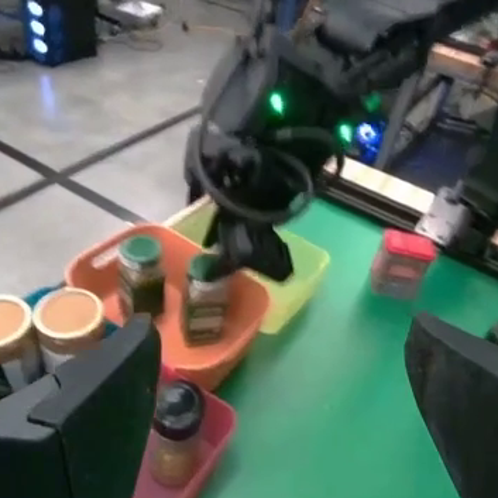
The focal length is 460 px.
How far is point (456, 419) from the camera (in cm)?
8.4
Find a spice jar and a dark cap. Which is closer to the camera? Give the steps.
Spice jar: pixel (68, 316), depth ≈ 40.2 cm
Dark cap: pixel (177, 411), depth ≈ 35.4 cm
Depths: 35.4 < 40.2
Closer to the camera: dark cap
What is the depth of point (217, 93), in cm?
32.7
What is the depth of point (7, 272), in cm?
167.5
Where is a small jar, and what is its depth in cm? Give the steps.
Pixel: (143, 277)
Opposite edges: (120, 276), (164, 275)
Size in pixels = √((164 − 120)² + (276 − 275)²) = 44 px
Actual size ≈ 4.7 cm
Depth = focal length × actual size ÷ size in pixels = 460 × 4.7 ÷ 44 = 49.1 cm
